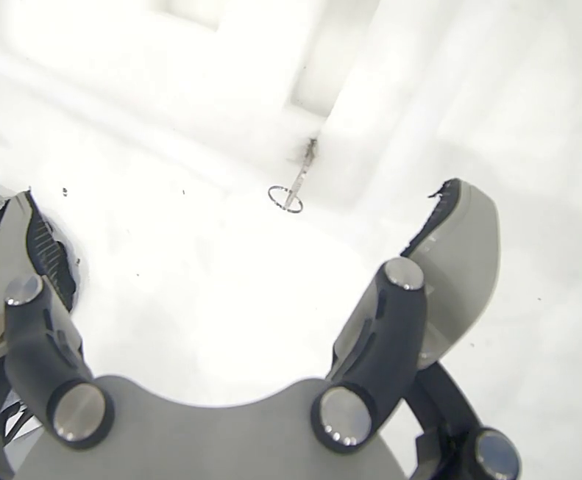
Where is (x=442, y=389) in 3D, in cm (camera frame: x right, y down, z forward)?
(3.6, 3.6, 9.7)

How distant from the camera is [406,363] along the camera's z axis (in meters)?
0.08

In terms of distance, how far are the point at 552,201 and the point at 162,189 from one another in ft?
0.83

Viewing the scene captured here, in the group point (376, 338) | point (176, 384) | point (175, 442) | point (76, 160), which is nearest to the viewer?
point (175, 442)

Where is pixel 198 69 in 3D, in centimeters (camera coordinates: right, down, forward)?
(-5.1, -9.5, 17.9)

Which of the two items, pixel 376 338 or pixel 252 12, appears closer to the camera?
pixel 376 338

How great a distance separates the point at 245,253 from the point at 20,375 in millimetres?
216

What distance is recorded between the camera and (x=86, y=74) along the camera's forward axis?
19.1 cm

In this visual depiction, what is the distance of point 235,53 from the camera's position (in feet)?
0.56

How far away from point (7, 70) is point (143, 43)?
177 mm

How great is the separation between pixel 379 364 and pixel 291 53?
14.8 centimetres

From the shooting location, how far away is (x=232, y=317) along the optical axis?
0.32 metres

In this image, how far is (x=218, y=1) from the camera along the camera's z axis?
0.16m

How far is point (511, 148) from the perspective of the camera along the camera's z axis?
0.20 metres

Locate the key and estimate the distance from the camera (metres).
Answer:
(297, 176), 0.197 metres

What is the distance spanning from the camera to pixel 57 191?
0.987 feet

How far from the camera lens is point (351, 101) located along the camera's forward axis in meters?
0.17

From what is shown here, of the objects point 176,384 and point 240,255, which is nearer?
point 240,255
